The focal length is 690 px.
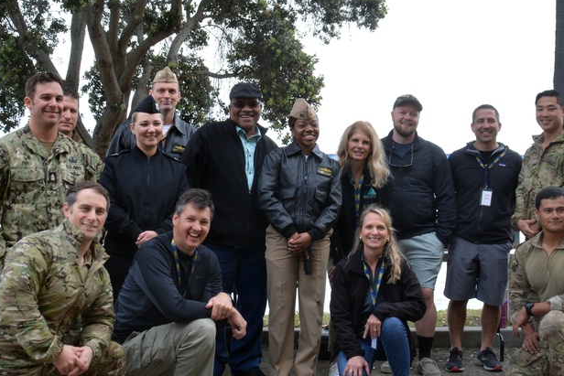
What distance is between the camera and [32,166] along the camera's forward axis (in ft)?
13.6

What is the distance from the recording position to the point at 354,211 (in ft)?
17.5

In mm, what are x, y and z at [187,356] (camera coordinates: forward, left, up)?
(3846, 533, -947)

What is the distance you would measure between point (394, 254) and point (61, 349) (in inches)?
95.2

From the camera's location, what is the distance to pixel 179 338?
12.7ft

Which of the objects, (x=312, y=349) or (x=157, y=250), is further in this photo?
(x=312, y=349)

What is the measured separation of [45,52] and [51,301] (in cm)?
1207

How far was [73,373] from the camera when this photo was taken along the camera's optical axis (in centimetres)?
327

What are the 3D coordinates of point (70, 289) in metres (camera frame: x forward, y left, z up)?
(3.39, 1.05, -0.50)

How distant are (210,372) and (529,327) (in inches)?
89.1

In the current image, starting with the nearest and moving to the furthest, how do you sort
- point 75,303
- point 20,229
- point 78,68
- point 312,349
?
point 75,303
point 20,229
point 312,349
point 78,68

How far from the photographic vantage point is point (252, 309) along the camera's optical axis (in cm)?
514

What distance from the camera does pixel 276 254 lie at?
4896mm

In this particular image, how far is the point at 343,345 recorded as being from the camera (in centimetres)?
456

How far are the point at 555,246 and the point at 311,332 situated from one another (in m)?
1.78

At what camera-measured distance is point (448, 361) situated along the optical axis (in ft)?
18.4

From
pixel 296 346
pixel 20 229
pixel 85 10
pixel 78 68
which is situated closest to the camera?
pixel 20 229

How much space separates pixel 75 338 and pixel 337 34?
1397 centimetres

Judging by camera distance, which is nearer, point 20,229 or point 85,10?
point 20,229

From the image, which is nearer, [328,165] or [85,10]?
[328,165]

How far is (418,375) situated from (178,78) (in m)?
12.0

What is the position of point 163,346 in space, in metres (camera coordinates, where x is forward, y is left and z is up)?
(3.89, 0.68, -0.90)

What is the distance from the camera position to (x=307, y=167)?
4989 millimetres
